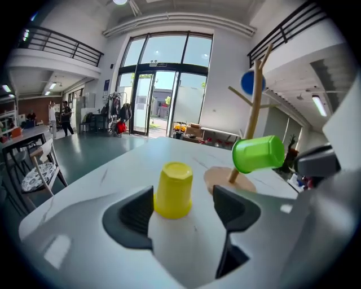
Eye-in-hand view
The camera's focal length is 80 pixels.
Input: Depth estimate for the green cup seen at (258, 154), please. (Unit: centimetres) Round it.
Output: 11 cm
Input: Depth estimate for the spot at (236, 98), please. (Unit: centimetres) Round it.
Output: 228 cm
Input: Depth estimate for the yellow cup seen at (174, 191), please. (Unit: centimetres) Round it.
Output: 10 cm
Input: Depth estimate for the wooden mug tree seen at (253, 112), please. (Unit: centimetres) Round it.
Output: 15 cm
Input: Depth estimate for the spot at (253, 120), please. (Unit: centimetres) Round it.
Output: 16 cm
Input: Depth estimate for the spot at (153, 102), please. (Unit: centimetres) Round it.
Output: 281 cm
